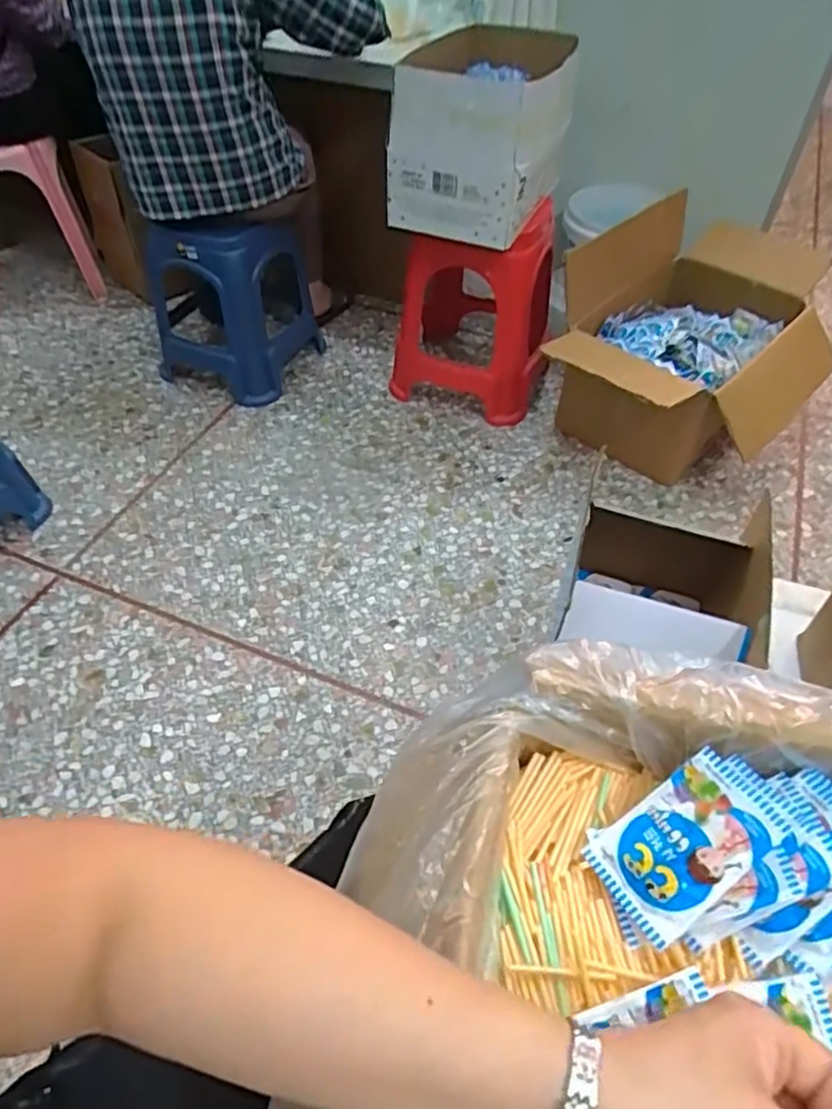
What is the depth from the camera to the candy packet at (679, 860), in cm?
40.7
